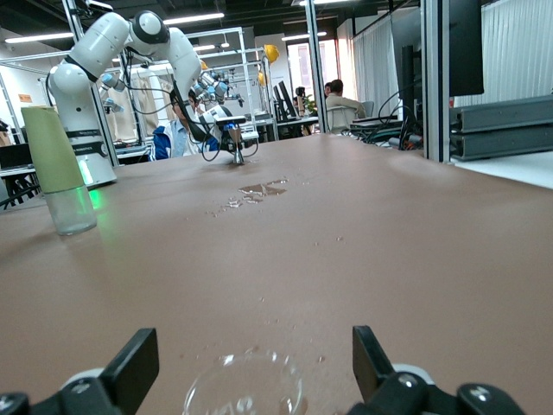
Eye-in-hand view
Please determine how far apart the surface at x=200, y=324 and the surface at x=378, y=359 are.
It comes to 21.1 cm.

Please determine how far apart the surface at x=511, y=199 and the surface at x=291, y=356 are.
It comes to 42.1 cm.

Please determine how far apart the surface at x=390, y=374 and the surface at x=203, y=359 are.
It comes to 17.8 cm.

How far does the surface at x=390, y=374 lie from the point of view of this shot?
Its depth is about 11.2 cm.

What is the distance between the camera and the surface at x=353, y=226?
Maybe 46.3 cm.

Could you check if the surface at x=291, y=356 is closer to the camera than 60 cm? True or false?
true

